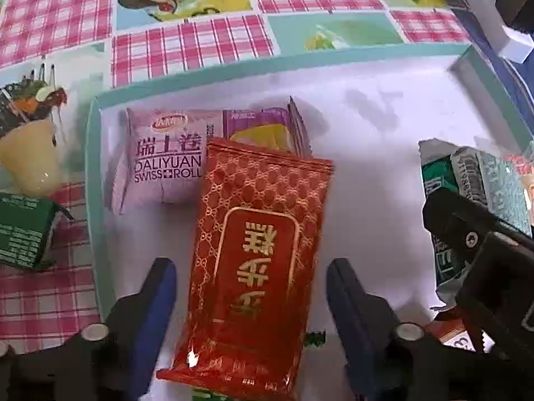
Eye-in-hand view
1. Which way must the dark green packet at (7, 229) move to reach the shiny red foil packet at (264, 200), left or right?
right
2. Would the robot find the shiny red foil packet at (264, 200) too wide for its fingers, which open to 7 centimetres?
no
